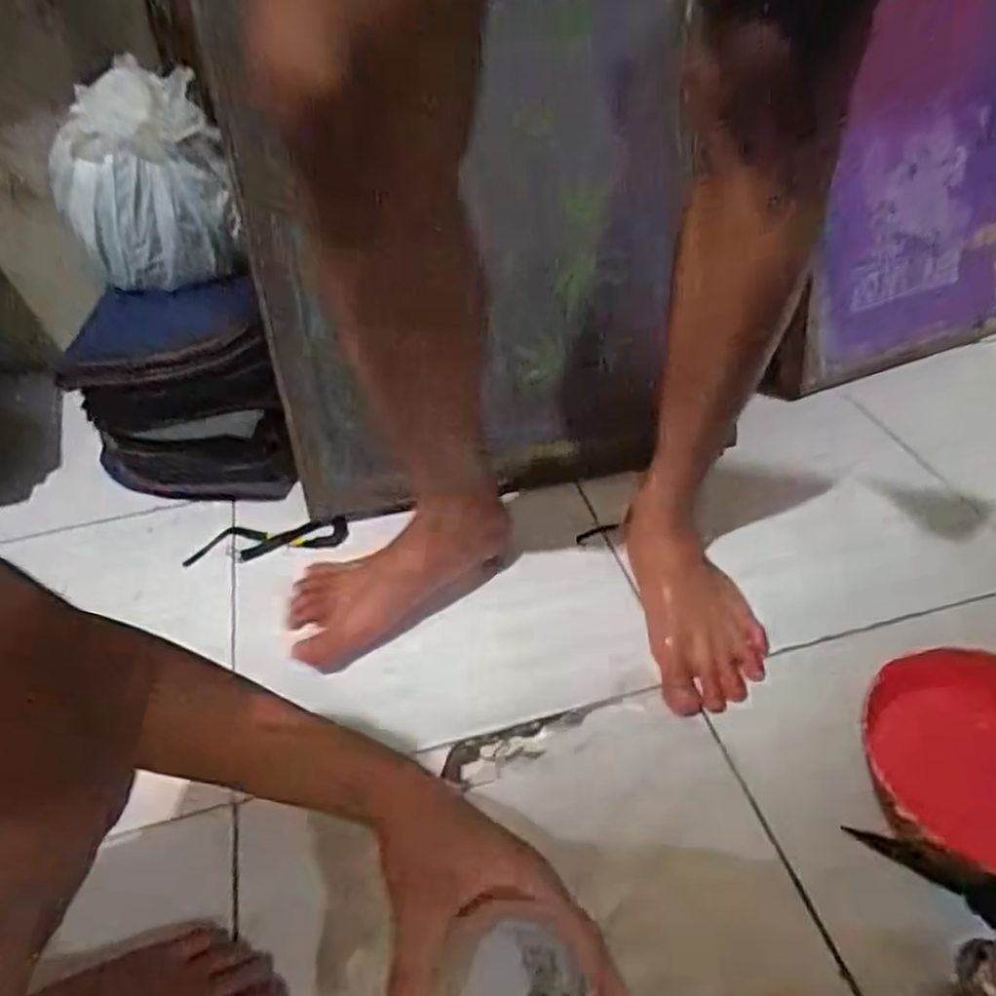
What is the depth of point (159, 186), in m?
0.75
